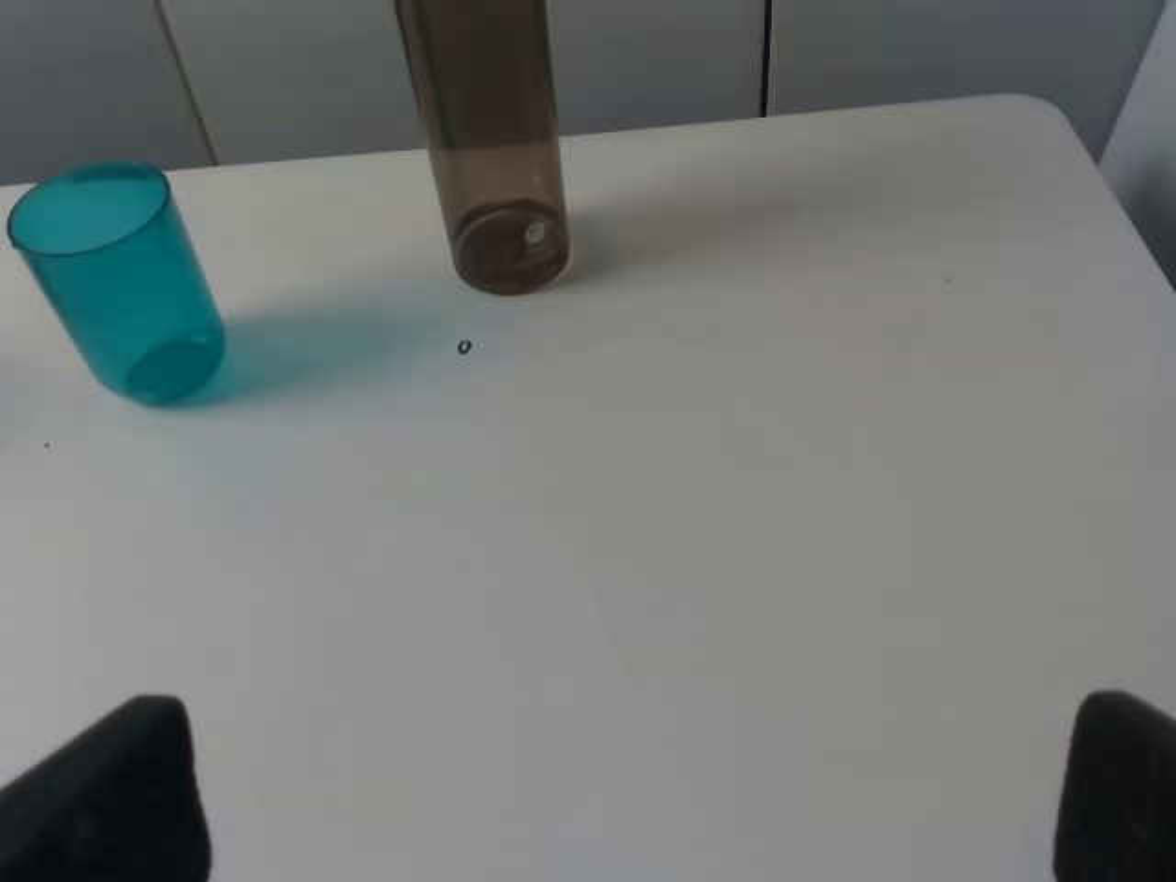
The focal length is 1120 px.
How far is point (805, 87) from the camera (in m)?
0.677
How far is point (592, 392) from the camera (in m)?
0.436
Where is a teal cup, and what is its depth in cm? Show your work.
Pixel: (124, 280)
Opposite edges: (74, 172), (164, 405)
Size in the image = √((164 − 74)² + (405 − 172)²) = 250 px
True size ≈ 9.2 cm
Distance = focal length × true size / size in the image = 1120 × 9.2 / 250 = 41.2 cm
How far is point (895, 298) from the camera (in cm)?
46.3
